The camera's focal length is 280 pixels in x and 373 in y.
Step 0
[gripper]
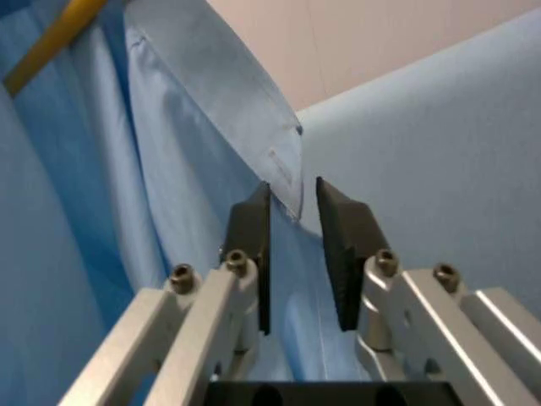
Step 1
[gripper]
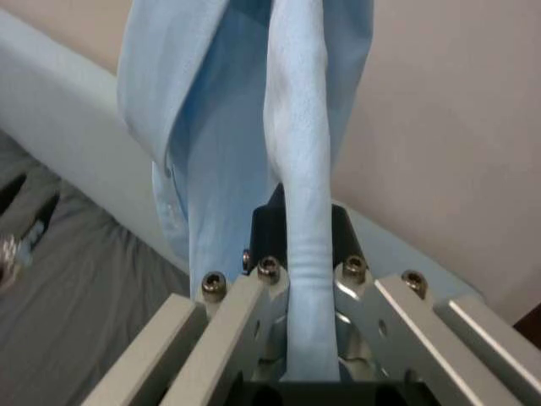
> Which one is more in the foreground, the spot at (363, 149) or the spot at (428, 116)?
The spot at (428, 116).
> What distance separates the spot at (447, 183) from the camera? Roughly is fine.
550 millimeters.
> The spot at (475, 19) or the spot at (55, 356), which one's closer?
The spot at (475, 19).
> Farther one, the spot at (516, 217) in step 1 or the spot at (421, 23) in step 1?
The spot at (516, 217) in step 1.
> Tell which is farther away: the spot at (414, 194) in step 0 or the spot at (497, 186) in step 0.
The spot at (414, 194) in step 0.
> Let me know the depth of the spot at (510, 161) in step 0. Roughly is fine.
336 millimeters.
